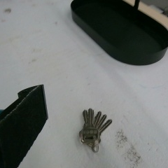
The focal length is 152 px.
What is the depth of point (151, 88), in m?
0.279
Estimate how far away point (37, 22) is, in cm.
39.4
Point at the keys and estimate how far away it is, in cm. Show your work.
Pixel: (93, 127)
Endpoints: (84, 143), (99, 111)
Apparent span = sqrt((99 - 84)**2 + (143 - 111)**2) = 35 px
Actual span ~ 5.3 cm
Depth = focal length * actual span / apparent span = 152 * 5.3 / 35 = 23.0 cm
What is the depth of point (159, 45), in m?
0.352
